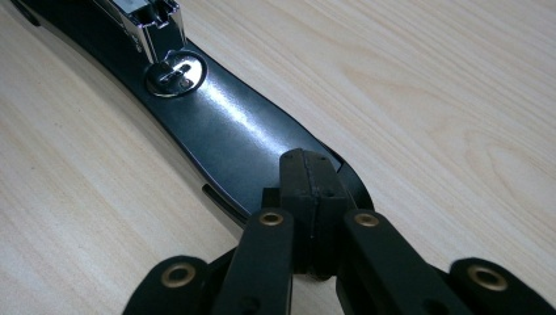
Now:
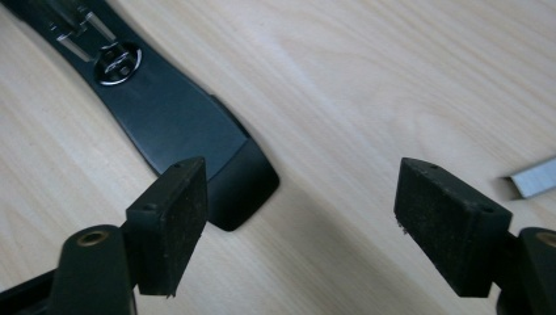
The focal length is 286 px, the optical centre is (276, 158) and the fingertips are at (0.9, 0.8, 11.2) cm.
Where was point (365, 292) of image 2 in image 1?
out of view
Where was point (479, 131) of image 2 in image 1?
[548, 165]
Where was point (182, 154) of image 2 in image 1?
[266, 181]
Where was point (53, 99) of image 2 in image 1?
[71, 112]
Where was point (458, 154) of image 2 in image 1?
[537, 186]
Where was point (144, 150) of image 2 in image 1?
[214, 174]
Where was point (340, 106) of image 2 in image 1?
[414, 136]
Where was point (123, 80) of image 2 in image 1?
[182, 93]
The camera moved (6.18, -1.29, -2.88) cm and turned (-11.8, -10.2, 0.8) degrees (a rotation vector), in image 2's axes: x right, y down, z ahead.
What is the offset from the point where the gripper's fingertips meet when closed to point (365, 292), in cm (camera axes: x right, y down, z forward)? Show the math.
Same point in image 1: out of view, so can't triangulate
Estimated depth ≈ 13.7 cm
Right of the camera = (x − centre x) × depth ÷ focal length = (365 − 276) × 13.7 ÷ 286 = 4.3 cm
Down from the camera = (y − centre y) × depth ÷ focal length = (292 − 158) × 13.7 ÷ 286 = 6.4 cm
Offset = (right, down, depth) − fingertips = (4.3, 6.4, 13.7) − (0.9, 0.8, 11.2) = (3.4, 5.6, 2.5) cm
Between the fingers? no
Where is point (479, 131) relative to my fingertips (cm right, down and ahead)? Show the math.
Same point in image 1: (548, 165)
Lens distortion: small
With the camera's turn undone = (548, 165) rotated by (11.8, 10.2, -0.8) degrees = (673, 95)
Disparity in x = 673 − 479 = 194 px
Pixels from centre = 673 − 276 = 397 px
Depth = (focal length × move right − pixels from centre × move ahead) ÷ disparity = (286 × 6.18 − 397 × (-2.88)) ÷ 194 = (1767.48 − (-1143.36)) ÷ 194 = 2910.84 ÷ 194 = 15.0 cm
Right of the camera ≈ 10.8 cm
Down from the camera ≈ -1.4 cm
Offset = (right, down, depth) − fingertips = (10.8, -1.4, 15.0) − (0.9, 0.8, 11.2) = (9.9, -2.2, 3.8) cm
Between the fingers? no
